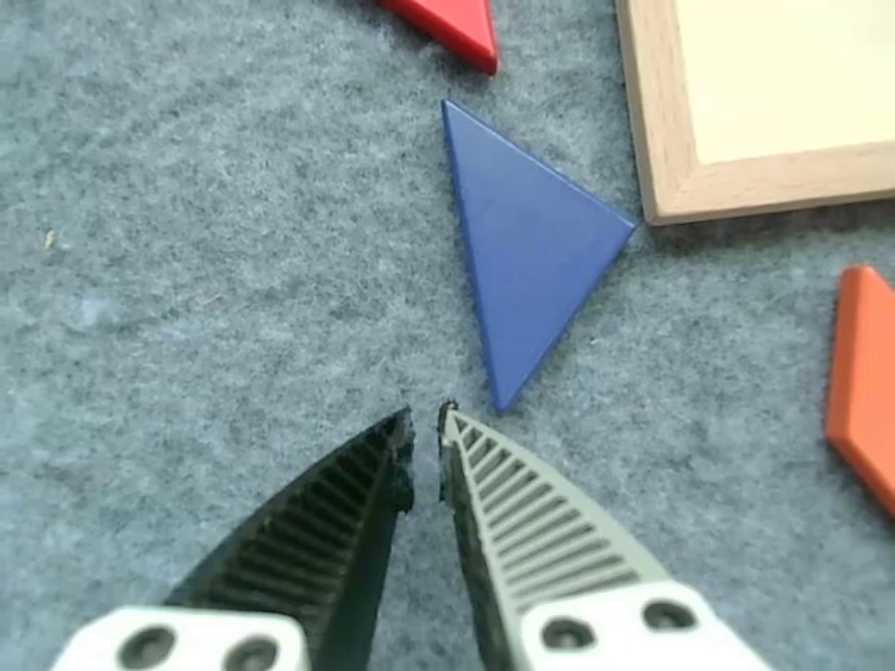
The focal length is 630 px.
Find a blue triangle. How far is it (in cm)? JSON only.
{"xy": [541, 238], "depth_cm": 12.6}
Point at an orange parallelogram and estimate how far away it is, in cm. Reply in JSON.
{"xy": [862, 378], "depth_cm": 12.2}
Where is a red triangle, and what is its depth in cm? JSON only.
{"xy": [462, 24], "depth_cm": 12.9}
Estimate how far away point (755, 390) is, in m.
0.131
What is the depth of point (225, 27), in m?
0.141
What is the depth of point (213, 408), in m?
0.136
